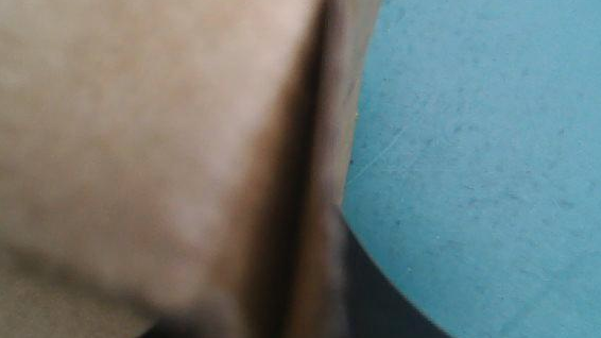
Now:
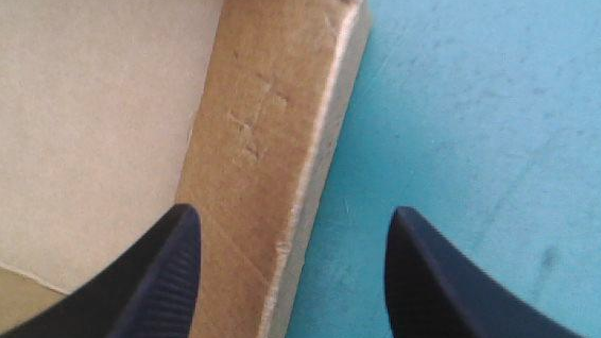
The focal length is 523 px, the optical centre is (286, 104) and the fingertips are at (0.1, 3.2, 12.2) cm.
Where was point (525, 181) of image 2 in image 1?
[539, 306]
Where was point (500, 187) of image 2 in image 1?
[509, 308]
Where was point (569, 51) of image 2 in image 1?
out of view
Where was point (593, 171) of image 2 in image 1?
out of view
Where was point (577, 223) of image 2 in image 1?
out of view
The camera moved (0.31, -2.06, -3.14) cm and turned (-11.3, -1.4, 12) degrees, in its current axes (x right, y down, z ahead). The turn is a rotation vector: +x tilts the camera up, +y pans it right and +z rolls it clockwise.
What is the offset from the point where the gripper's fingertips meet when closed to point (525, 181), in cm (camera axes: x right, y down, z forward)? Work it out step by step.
Same point in image 1: (539, 306)
Lens distortion: small
Without the rotation = (539, 306) rotated by (11.3, 1.4, -12) degrees = (568, 142)
Parallax in x = 568 - 525 = 43 px
Pixels from centre = 568 - 286 = 282 px
Depth = (focal length × move right - pixels from centre × move ahead) / parallax = (523 × 0.31 - 282 × (-3.14)) / 43 = (162.13 - (-885.48)) / 43 = 1047.61 / 43 = 24.4 cm
Right of the camera ≈ 11.0 cm
Down from the camera ≈ 3.5 cm
Offset = (right, down, depth) - fingertips = (11.0, 3.5, 24.4) - (0.1, 3.2, 12.2) = (10.9, 0.3, 12.2) cm
Would closing now pinch that exact spot? no
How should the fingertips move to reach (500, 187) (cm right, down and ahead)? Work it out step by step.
Same point in image 1: (509, 308)
Lens distortion: small
Without the rotation = (509, 308) rotated by (11.3, 1.4, -12) degrees = (539, 149)
Parallax in x = 539 - 500 = 39 px
Pixels from centre = 539 - 286 = 253 px
Depth = (focal length × move right - pixels from centre × move ahead) / parallax = (523 × 0.31 - 253 × (-3.14)) / 39 = (162.13 - (-794.42)) / 39 = 956.55 / 39 = 24.5 cm
Right of the camera ≈ 9.9 cm
Down from the camera ≈ 3.8 cm
Offset = (right, down, depth) - fingertips = (9.9, 3.8, 24.5) - (0.1, 3.2, 12.2) = (9.8, 0.6, 12.3) cm
Would closing now pinch that exact spot? no
